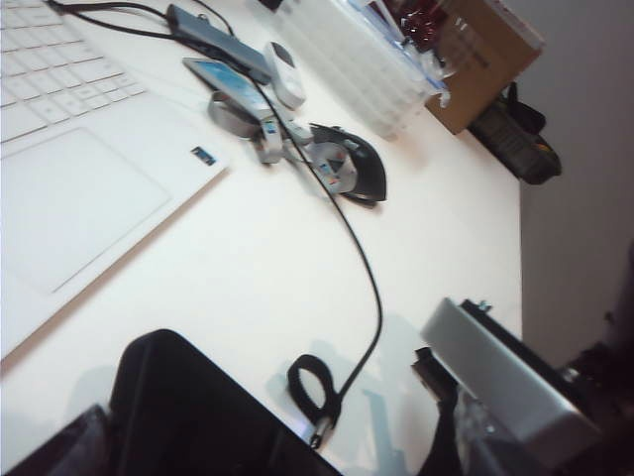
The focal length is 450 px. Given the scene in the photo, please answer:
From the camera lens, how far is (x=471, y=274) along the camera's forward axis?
1.235 feet

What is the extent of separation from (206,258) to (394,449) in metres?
0.121

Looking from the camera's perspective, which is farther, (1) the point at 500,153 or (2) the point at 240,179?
(1) the point at 500,153

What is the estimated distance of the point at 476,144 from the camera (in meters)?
0.649

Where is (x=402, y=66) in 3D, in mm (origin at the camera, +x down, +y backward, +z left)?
(-142, -373, -64)

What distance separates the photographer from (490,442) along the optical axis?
0.087m

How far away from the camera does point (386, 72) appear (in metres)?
0.380

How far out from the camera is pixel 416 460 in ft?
0.684

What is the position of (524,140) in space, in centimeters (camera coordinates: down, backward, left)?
(-13.1, -60.0, -26.4)

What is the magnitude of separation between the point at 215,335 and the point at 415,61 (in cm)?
30.2

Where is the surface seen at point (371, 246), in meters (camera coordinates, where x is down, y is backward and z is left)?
(0.005, -0.298, -0.031)

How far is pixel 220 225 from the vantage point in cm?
22.1

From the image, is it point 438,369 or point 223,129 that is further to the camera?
point 223,129

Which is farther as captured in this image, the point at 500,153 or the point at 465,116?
the point at 500,153

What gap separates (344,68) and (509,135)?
0.309 meters

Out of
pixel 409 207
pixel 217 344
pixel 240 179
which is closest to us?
pixel 217 344

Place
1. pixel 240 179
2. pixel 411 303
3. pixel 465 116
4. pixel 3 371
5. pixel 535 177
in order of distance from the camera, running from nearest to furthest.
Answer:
pixel 3 371, pixel 240 179, pixel 411 303, pixel 465 116, pixel 535 177

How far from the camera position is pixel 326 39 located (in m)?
0.391

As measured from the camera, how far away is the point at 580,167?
0.828 meters

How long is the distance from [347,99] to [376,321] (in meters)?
0.232

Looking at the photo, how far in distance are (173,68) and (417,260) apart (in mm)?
206

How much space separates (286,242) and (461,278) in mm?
175

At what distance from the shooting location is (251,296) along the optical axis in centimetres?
20.6
